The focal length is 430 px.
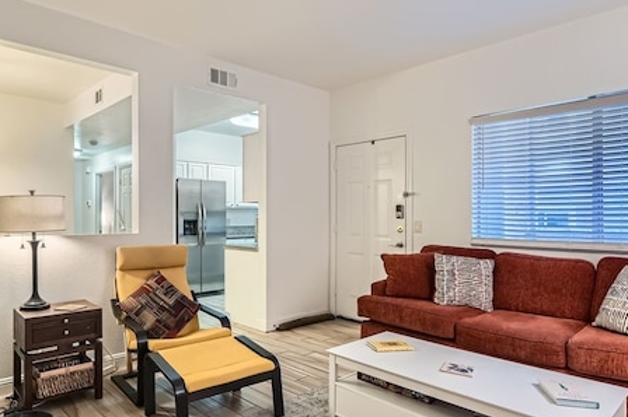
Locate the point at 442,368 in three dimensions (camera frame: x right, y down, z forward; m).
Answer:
(0.65, 0.82, 2.25)

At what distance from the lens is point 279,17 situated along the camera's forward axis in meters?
3.33

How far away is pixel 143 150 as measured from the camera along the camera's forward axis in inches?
139

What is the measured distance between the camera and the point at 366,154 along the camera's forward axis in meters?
4.95

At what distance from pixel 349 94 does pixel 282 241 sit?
6.16 ft

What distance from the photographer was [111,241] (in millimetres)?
3327

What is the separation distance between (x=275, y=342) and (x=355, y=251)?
1.43 meters

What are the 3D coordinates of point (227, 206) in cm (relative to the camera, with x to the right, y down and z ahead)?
(-151, -3, 740)

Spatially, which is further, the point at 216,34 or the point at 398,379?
the point at 216,34

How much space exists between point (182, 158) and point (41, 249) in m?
4.10

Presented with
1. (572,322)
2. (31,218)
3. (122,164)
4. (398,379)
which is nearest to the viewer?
(398,379)

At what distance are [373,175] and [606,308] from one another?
2.52m

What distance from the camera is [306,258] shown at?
16.5ft

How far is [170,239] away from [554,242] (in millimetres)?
3217

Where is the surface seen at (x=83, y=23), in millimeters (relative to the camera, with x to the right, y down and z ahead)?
(-1762, -1414, 3203)

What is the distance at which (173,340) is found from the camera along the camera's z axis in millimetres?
2809

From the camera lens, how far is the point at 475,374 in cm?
220

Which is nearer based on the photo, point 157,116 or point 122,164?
point 157,116

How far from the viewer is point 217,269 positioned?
275 inches

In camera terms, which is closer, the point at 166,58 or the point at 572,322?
the point at 572,322

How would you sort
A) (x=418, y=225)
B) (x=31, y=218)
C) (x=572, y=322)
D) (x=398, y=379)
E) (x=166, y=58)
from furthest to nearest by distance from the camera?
(x=418, y=225) > (x=166, y=58) > (x=572, y=322) > (x=31, y=218) > (x=398, y=379)

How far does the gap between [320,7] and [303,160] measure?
6.66 feet

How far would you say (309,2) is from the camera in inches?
123
